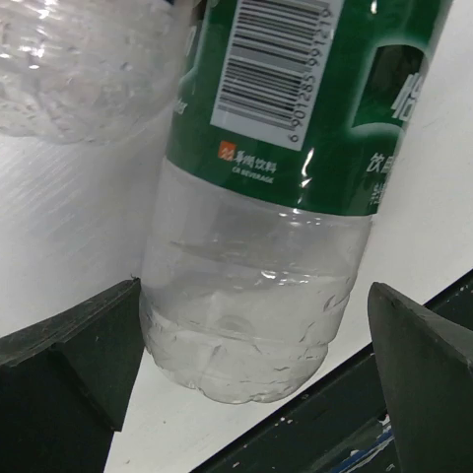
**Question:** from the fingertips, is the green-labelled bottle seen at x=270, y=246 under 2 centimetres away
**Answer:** No.

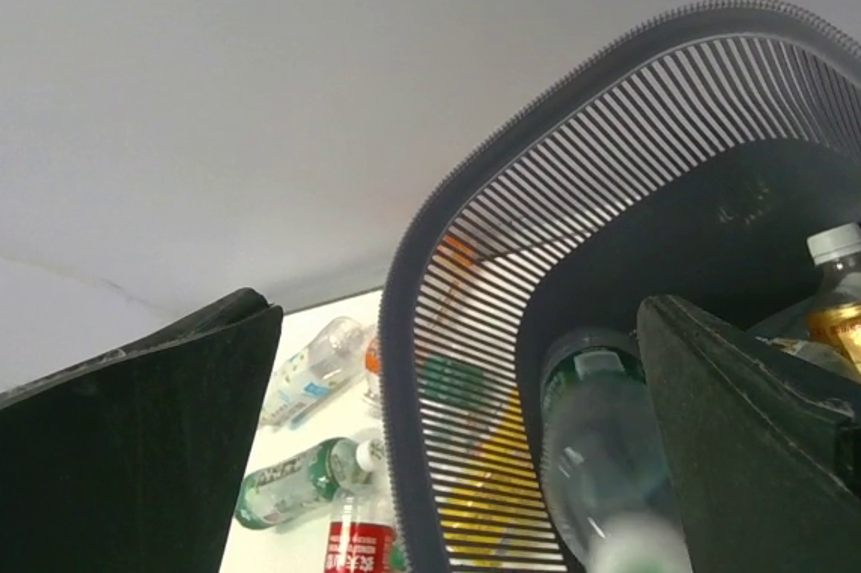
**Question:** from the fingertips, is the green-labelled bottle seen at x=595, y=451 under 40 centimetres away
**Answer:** Yes.

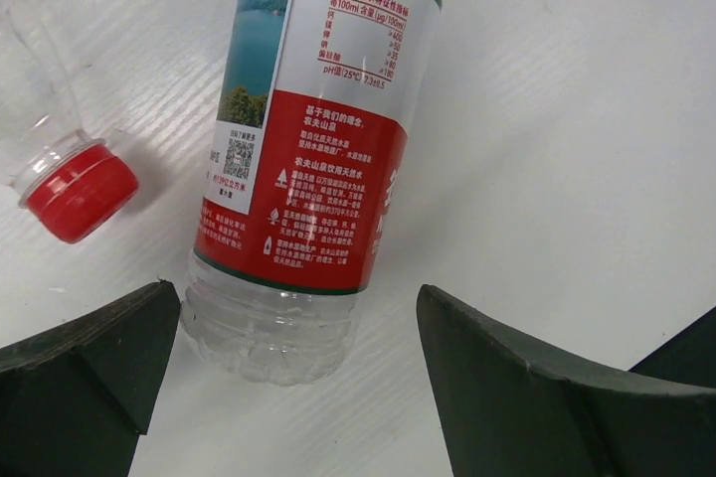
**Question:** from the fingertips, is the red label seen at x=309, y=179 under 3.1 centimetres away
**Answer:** No.

